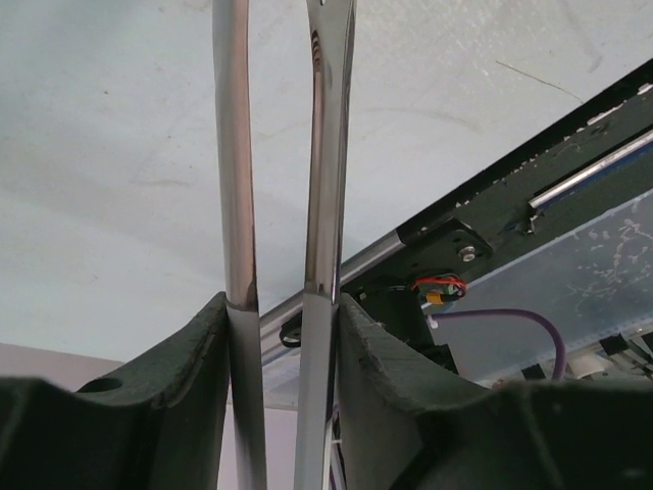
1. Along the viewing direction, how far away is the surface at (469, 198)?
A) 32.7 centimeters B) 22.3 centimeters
A) 32.7 centimeters
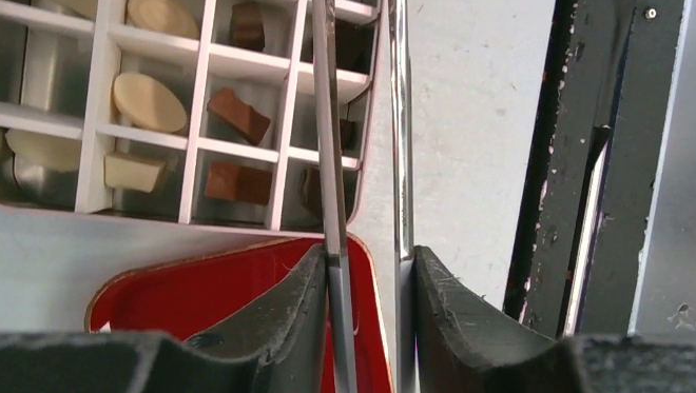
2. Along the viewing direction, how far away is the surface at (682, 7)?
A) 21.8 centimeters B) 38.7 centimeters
B) 38.7 centimeters
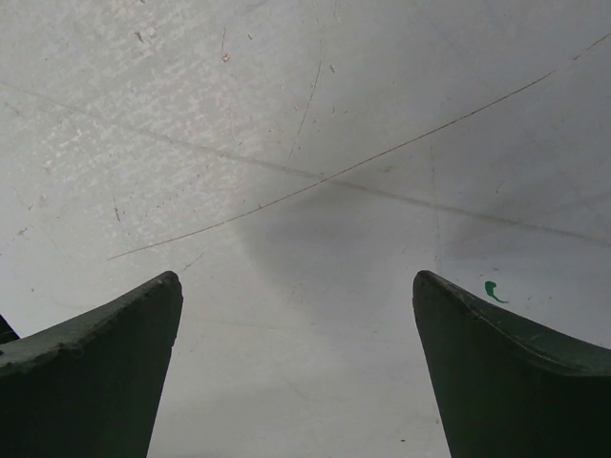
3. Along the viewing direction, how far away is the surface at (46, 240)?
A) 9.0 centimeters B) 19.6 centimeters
B) 19.6 centimeters
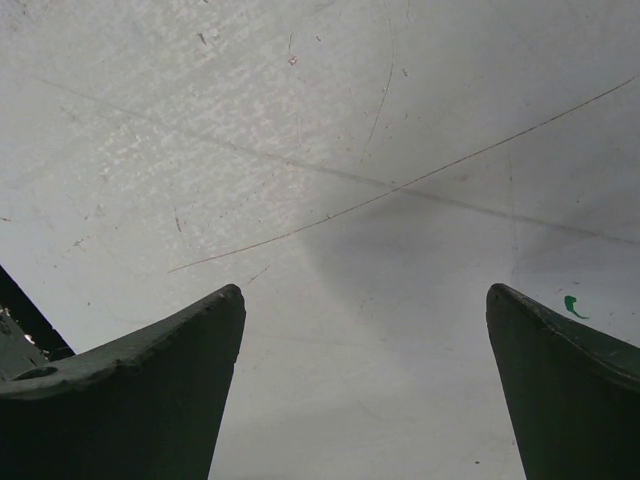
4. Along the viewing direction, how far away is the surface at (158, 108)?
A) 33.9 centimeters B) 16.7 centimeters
B) 16.7 centimeters
